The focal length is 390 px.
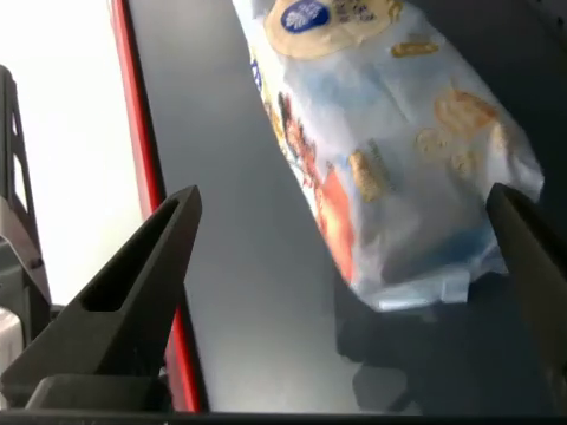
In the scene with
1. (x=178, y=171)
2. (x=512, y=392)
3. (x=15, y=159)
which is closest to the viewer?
(x=512, y=392)

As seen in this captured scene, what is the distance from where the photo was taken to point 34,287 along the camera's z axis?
42.6 centimetres

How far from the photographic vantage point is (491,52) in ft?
0.859

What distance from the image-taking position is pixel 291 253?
24.0cm

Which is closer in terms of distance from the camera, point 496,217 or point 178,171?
point 496,217

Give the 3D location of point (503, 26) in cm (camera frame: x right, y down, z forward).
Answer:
(15.7, -13.3, 26.7)

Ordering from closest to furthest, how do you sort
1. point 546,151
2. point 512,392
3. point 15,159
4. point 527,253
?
point 527,253
point 512,392
point 546,151
point 15,159

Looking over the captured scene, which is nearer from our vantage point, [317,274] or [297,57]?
[297,57]

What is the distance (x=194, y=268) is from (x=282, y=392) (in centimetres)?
9.3

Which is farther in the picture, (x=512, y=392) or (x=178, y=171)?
(x=178, y=171)

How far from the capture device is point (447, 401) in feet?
0.627

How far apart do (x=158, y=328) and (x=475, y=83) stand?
13.3cm

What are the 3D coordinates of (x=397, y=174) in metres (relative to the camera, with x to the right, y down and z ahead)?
(0.039, -0.013, 0.130)

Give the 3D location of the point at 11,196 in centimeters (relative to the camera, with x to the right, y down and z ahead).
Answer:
(-29.4, -1.7, 44.7)

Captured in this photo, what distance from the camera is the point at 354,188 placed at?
130mm

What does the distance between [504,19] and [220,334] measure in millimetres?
290

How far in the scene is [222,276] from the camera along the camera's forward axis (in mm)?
246

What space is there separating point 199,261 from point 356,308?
0.104 meters

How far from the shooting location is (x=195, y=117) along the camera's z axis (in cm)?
30.1

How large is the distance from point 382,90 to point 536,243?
7.7cm

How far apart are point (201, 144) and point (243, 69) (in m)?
0.071

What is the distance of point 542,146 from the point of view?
228 mm

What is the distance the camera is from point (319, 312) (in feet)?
0.732
